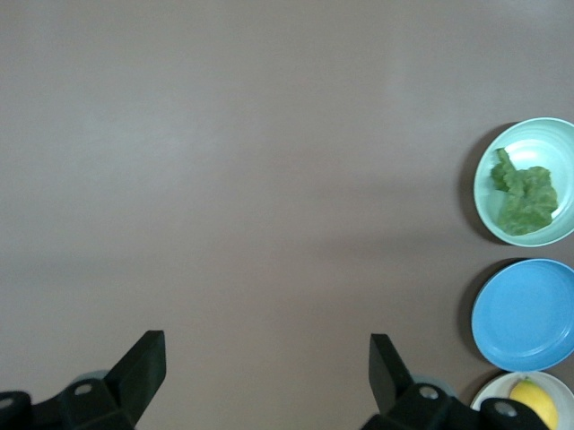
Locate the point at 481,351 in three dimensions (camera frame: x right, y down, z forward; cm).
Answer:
(31.7, 22.0, 57.0)

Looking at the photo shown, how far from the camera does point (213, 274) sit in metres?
0.560

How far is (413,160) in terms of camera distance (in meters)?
0.544

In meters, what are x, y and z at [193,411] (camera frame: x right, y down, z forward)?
(-0.167, 0.334, 0.596)

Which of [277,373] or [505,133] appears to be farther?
[277,373]

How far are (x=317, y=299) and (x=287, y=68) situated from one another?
36.5 cm

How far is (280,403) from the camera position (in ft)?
1.967

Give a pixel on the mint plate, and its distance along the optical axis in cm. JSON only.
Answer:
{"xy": [538, 138], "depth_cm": 53.5}

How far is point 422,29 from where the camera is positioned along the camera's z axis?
514 millimetres

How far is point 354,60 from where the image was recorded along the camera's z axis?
0.517m

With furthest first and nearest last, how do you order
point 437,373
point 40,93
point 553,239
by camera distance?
point 437,373 → point 553,239 → point 40,93

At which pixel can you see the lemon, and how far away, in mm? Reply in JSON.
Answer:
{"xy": [534, 398], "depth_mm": 573}

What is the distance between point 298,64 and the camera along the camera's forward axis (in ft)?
1.689

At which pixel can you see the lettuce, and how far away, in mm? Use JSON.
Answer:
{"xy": [525, 196], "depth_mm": 544}

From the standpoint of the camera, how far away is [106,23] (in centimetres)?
49.7

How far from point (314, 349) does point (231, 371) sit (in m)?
0.145

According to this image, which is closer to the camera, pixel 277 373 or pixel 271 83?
pixel 271 83

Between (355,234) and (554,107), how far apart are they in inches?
14.48

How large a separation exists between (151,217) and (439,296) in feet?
1.602

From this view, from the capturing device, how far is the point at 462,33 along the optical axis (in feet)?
1.696
